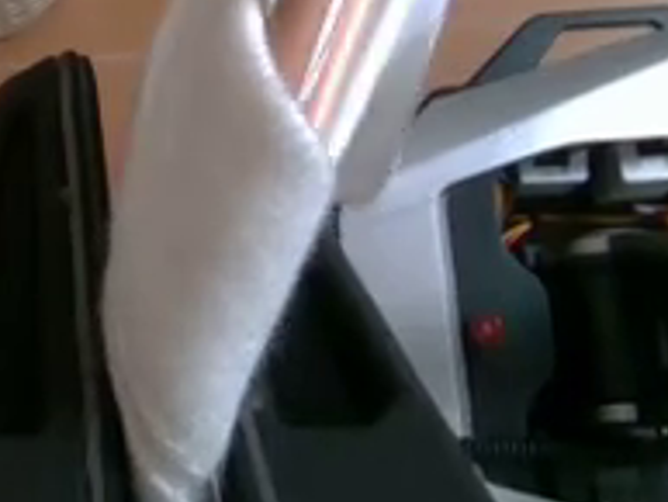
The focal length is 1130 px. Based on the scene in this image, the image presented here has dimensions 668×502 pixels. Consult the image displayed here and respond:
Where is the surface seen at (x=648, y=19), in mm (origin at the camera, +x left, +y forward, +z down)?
(-291, 1183, -227)

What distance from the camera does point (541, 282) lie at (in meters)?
1.121

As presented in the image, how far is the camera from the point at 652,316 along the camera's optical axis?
3.615ft

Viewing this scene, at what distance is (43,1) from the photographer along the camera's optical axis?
1.340m

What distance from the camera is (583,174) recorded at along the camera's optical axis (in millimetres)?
1206

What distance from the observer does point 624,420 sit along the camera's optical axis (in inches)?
43.61

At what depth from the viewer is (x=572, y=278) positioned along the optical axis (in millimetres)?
1134

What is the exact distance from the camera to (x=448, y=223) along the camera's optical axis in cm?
112.0

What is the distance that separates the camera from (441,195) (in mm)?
1122

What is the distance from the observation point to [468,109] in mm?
1138
